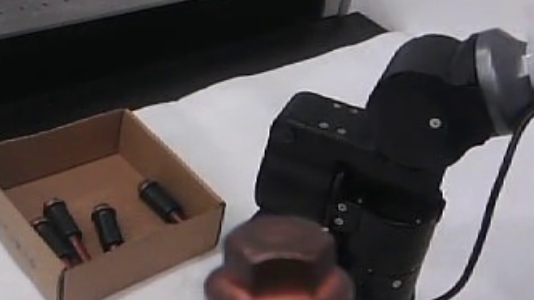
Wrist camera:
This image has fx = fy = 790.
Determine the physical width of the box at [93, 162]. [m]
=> 0.158
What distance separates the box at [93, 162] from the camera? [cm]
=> 72.8
